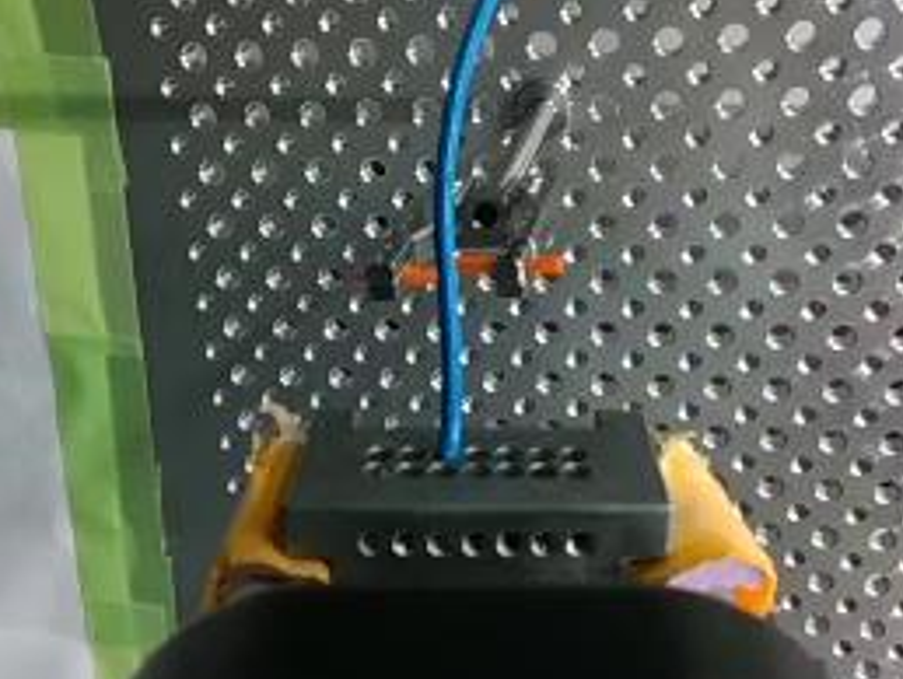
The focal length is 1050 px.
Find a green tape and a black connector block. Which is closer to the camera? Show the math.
Green tape: at (54, 61), depth ≈ 37.3 cm
Black connector block: at (484, 530), depth ≈ 10.9 cm
Compare the depths: 10.9 < 37.3
Closer: black connector block
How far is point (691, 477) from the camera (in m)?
0.124
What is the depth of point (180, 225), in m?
0.389
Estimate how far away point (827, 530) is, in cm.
39.4
